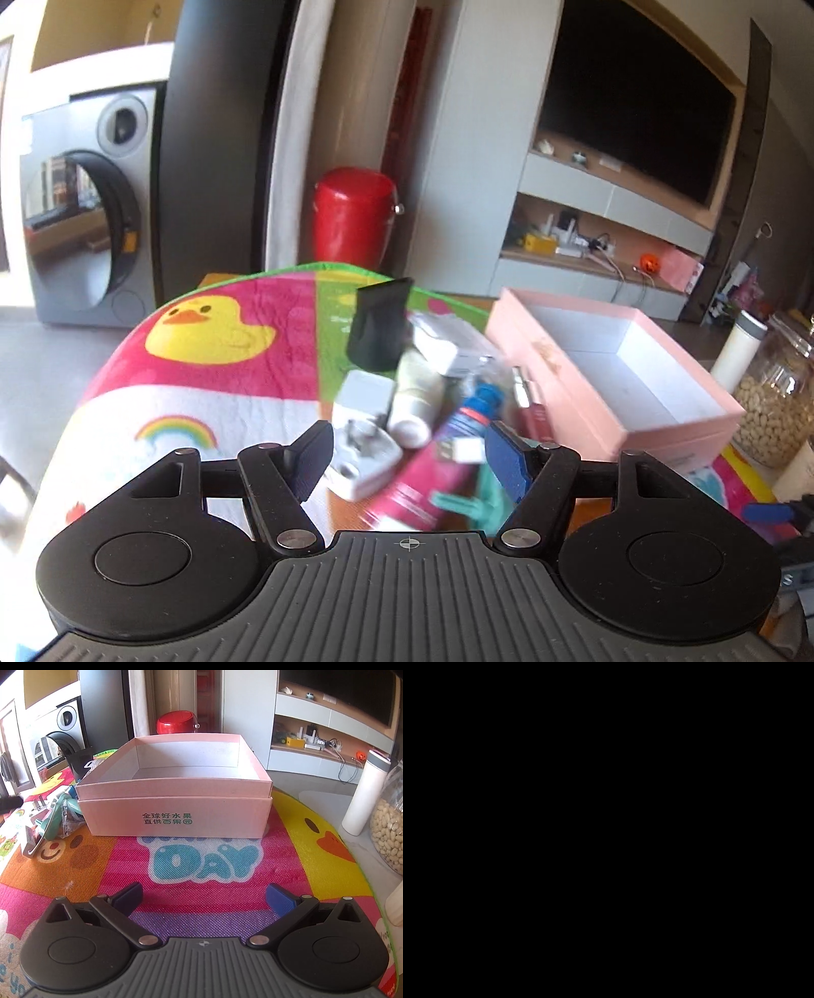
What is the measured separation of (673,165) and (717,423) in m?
2.445

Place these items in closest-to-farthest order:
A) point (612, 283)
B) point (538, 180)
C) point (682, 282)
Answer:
point (538, 180)
point (612, 283)
point (682, 282)

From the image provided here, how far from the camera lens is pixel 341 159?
50.50 inches

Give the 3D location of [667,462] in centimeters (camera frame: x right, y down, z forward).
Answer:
(20.0, 9.7, 23.2)

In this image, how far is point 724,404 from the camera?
26.8 centimetres

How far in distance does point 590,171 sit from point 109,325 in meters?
2.381

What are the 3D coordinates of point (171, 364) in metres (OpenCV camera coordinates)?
(-0.182, 0.023, 0.254)

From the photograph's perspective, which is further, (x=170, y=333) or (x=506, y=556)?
(x=170, y=333)

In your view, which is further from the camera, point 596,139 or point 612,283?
point 612,283

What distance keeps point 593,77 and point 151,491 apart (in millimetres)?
2197

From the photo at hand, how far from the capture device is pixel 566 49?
4.418ft

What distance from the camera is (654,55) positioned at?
139.3cm

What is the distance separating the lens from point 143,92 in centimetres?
72.1

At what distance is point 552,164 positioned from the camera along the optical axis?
1.598 metres

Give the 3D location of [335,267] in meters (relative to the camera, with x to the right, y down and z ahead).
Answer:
(-0.090, -0.086, 0.471)

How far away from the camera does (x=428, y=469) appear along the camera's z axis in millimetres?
207

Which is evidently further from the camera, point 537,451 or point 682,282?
point 682,282

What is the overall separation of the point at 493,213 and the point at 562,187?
0.403 metres

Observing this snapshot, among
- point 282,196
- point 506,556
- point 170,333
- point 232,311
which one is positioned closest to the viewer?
point 506,556

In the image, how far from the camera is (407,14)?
1033 millimetres

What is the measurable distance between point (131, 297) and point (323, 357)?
1.122m

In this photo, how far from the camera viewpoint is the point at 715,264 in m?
2.251
